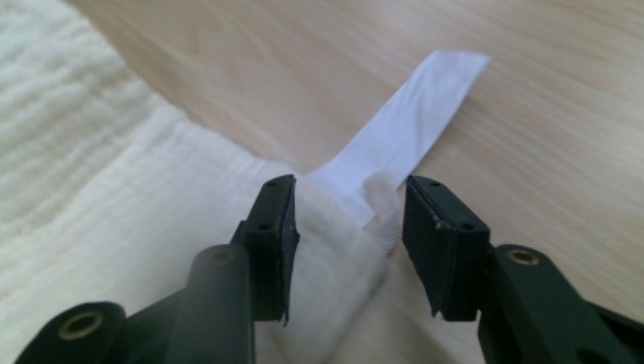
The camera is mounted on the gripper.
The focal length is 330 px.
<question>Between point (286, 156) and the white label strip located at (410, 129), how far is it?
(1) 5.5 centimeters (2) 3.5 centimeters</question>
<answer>1</answer>
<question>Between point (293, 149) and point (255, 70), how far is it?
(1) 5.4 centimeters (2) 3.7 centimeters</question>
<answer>1</answer>
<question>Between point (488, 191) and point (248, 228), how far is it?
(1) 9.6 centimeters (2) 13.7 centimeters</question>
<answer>1</answer>
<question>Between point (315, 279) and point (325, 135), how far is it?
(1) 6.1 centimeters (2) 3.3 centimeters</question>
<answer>1</answer>
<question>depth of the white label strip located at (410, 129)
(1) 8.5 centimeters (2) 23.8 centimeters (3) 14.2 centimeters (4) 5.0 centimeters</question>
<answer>3</answer>
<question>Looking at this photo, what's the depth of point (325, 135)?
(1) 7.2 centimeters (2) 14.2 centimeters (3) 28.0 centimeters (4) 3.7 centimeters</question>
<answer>2</answer>
